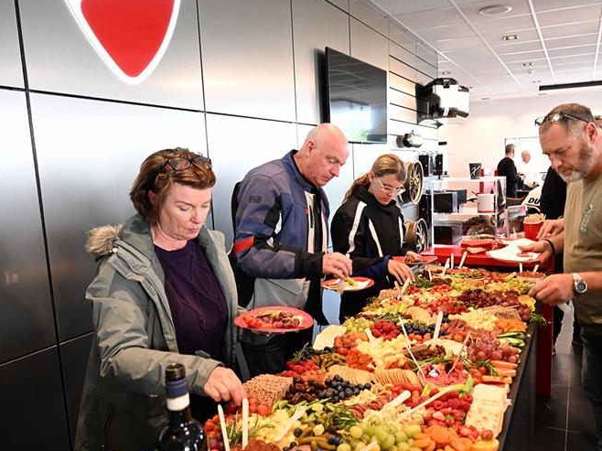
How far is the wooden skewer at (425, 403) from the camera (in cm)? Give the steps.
Endpoints: (395, 421), (453, 385)
Physical size ≈ 21.8 cm
Size in pixels = √((453 − 395)² + (421 − 385)²) = 68 px
Focal length ≈ 490 px
Depth = focal length × physical size / size in pixels = 490 × 21.8 / 68 = 157.1 cm
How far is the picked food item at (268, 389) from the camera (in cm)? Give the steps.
Endpoints: (243, 383), (292, 383)
Physical size ≈ 16.3 cm
Size in pixels = 292 − 243 = 49 px
Depth = focal length × physical size / size in pixels = 490 × 16.3 / 49 = 163.0 cm
